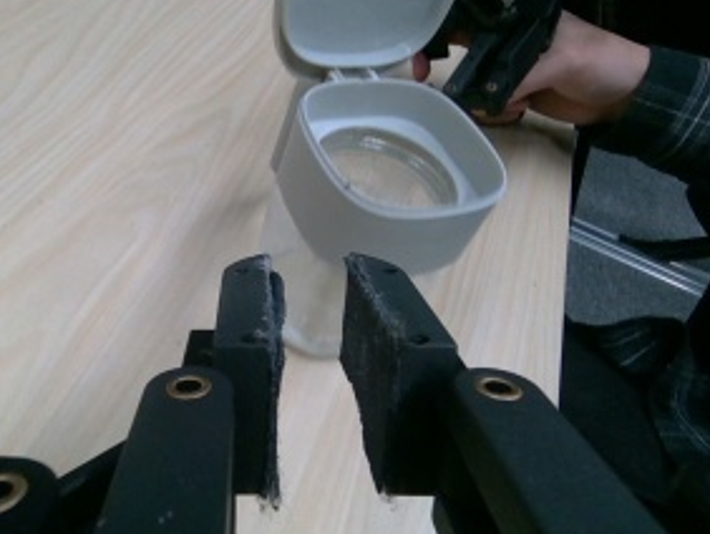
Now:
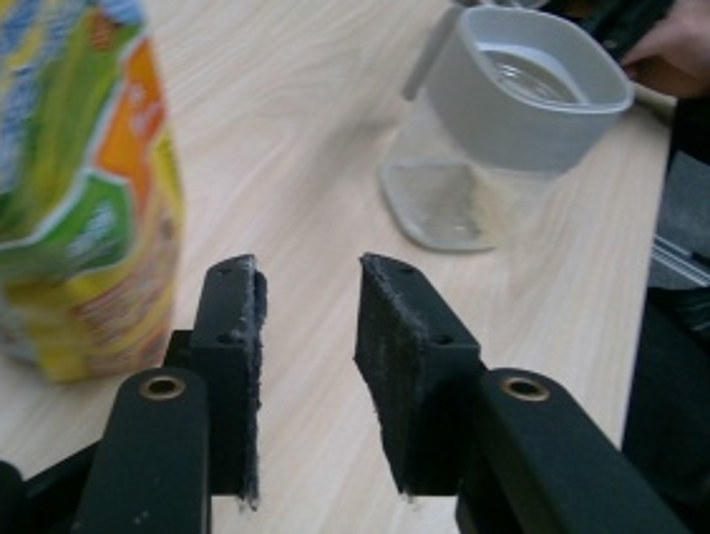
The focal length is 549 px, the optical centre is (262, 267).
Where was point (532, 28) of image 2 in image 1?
[392, 98]
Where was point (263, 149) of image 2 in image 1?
[113, 255]
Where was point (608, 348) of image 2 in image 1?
hidden
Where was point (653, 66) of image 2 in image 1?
[544, 97]
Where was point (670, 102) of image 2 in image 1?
[568, 126]
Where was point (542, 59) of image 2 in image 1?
[409, 129]
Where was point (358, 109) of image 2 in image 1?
[230, 184]
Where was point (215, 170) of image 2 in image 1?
[53, 292]
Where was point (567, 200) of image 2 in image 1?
[470, 260]
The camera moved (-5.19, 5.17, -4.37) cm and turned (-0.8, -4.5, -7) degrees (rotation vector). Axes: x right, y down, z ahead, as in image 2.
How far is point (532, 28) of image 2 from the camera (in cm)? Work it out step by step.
Same point in image 1: (392, 98)
Lens distortion: small
With the camera's turn undone = (392, 98) rotated by (0.8, 4.5, 7) degrees = (460, 106)
Disparity in y = 106 - 28 = 78 px
Pixels from centre = 106 - 267 = -161 px
Depth = (focal length * move down - pixels from centre * move ahead) / disparity = (549 * 5.17 - (-161) * (-4.37)) / 78 = (2838.33 - 703.57) / 78 = 2134.76 / 78 = 27.4 cm
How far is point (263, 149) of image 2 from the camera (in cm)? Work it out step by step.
Same point in image 1: (113, 255)
Lens distortion: small
With the camera's turn undone = (113, 255) rotated by (0.8, 4.5, 7) degrees = (161, 232)
Disparity in x = 161 - 263 = -102 px
Pixels from centre = 161 - 262 = -101 px
Depth = (focal length * move right - pixels from centre * move ahead) / disparity = (549 * (-5.19) - (-101) * (-4.37)) / (-102) = (-2849.31 - 441.37) / (-102) = -3290.68 / (-102) = 32.3 cm
